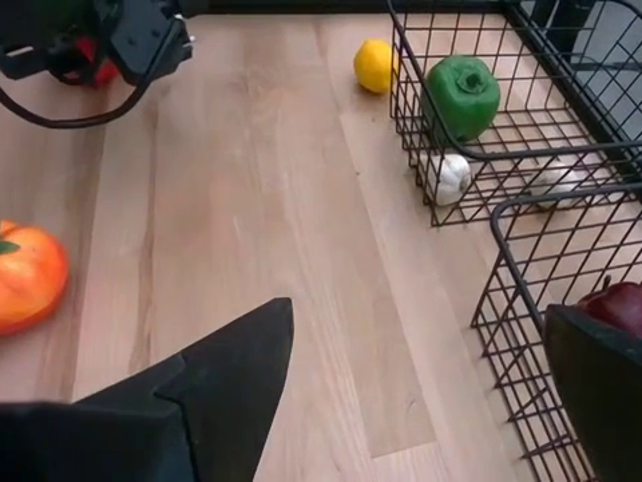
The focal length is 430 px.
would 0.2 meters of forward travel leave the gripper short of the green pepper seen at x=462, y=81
Yep
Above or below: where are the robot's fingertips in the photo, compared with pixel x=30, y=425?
In the photo, the robot's fingertips are above pixel x=30, y=425.
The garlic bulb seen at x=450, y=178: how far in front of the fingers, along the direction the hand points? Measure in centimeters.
About 29.8 centimeters.
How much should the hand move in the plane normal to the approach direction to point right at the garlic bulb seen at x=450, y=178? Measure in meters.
To line the gripper up with the garlic bulb seen at x=450, y=178 in its own frame, it should move 0.051 meters to the right and 0.028 meters down.
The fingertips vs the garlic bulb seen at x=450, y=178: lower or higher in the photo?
In the photo, the fingertips appear lower than the garlic bulb seen at x=450, y=178.
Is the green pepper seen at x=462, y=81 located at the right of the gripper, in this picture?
Yep
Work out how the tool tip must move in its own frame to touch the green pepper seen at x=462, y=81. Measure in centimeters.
Shift 6.8 centimeters to the right, 5.7 centimeters up and 36.2 centimeters forward.
